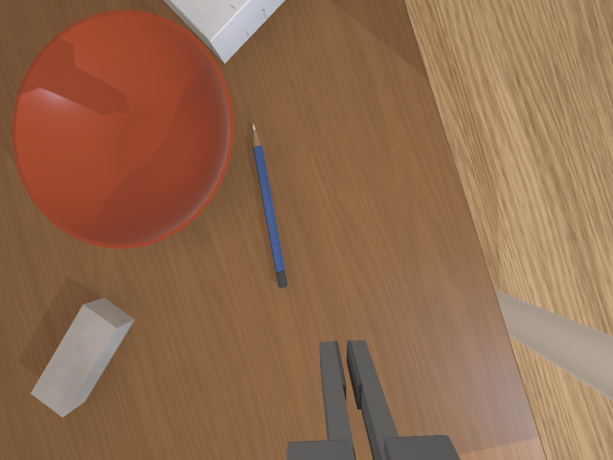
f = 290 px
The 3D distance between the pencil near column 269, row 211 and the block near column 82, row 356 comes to 20.7 cm.
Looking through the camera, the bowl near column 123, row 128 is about 26.5 cm away.
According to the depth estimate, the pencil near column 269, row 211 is 24.9 cm from the camera.
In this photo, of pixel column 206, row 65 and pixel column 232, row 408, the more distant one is pixel column 232, row 408.
